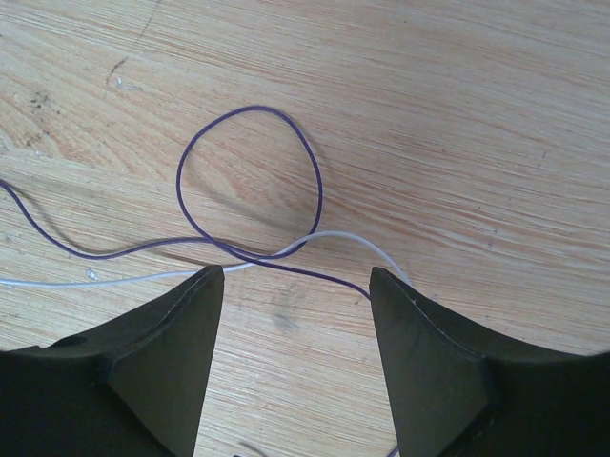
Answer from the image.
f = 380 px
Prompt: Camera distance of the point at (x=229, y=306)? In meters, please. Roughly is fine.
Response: around 0.19m

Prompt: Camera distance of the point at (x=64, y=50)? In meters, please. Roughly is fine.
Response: around 0.18m

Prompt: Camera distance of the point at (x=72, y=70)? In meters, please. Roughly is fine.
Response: around 0.18m

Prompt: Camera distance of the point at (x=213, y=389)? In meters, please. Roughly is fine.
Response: around 0.20m

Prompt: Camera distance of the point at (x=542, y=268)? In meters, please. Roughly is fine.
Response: around 0.18m

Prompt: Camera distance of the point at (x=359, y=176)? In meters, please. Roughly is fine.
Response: around 0.18m

